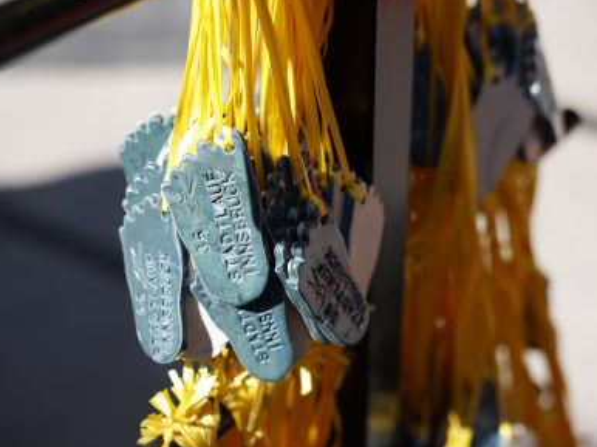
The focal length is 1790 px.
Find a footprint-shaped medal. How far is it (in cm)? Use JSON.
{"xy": [220, 220], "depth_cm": 84.9}
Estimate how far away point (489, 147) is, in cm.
102.5
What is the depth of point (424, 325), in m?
1.072
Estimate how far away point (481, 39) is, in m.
1.003
